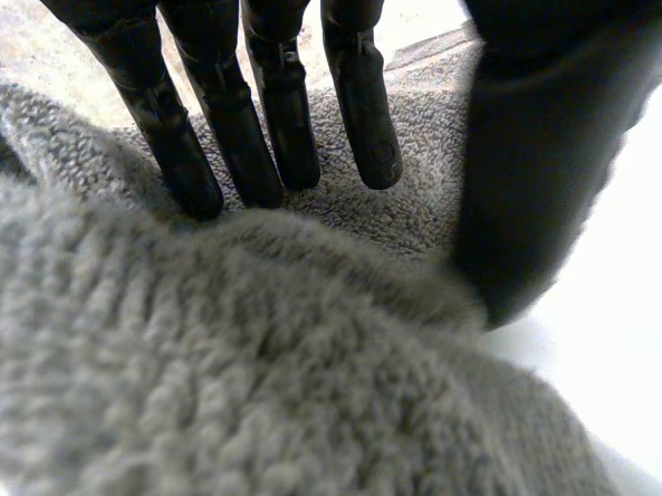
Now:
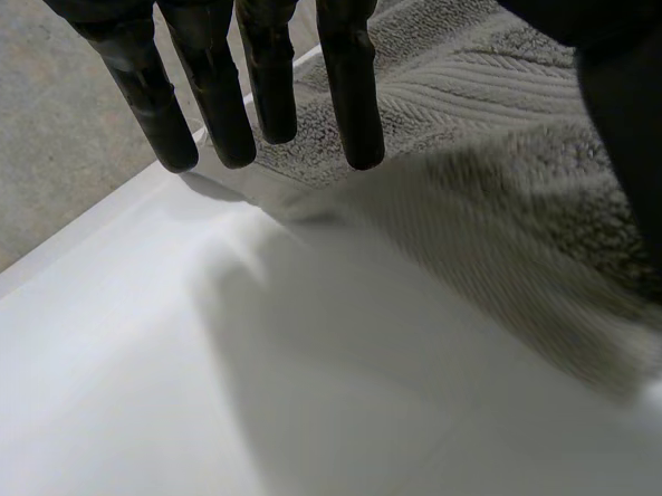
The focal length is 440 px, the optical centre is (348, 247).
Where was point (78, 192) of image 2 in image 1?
out of view
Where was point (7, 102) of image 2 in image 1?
out of view
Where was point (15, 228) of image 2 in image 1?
out of view
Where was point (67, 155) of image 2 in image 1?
out of view
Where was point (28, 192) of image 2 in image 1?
out of view
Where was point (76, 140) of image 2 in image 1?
out of view
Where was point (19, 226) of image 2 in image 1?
out of view
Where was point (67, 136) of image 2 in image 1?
out of view
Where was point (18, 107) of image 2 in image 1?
out of view
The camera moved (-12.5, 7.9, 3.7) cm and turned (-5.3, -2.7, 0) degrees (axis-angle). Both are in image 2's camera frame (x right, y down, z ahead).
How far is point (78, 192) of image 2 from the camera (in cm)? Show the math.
Same point in image 1: out of view, so can't triangulate
Estimated depth ≈ 51.5 cm
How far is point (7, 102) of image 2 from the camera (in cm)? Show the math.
Same point in image 1: out of view, so can't triangulate
Estimated depth ≈ 46.0 cm
